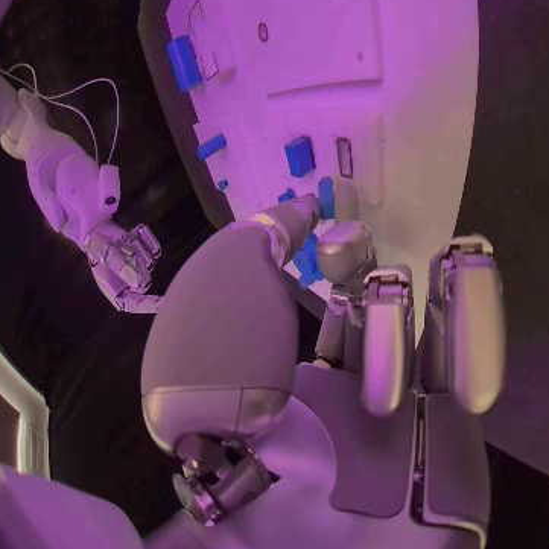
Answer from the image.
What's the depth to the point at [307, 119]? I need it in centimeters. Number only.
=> 13.8
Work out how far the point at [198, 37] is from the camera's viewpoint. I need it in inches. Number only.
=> 6.4
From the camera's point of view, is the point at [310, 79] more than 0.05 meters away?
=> Yes.
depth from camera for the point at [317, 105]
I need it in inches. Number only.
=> 5.0
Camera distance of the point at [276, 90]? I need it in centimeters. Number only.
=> 14.2
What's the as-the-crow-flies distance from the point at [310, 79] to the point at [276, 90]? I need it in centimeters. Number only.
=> 4.1
